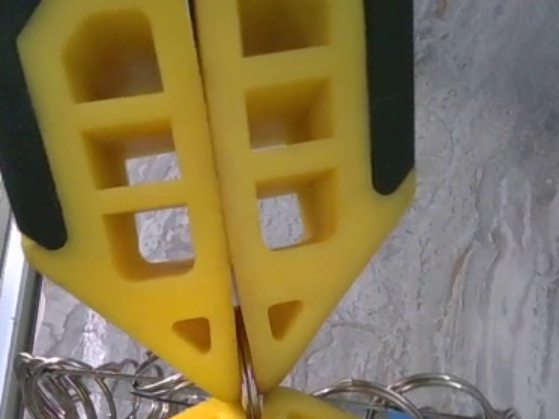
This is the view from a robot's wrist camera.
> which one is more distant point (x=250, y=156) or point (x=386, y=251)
point (x=386, y=251)
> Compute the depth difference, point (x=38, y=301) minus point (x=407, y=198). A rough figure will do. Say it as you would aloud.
seventeen centimetres
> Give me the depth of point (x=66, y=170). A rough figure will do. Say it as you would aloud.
seven centimetres
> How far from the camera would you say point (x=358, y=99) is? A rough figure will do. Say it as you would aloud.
seven centimetres
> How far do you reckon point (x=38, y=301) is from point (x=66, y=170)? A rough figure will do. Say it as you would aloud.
twenty centimetres
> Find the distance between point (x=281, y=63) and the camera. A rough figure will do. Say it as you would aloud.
seven centimetres
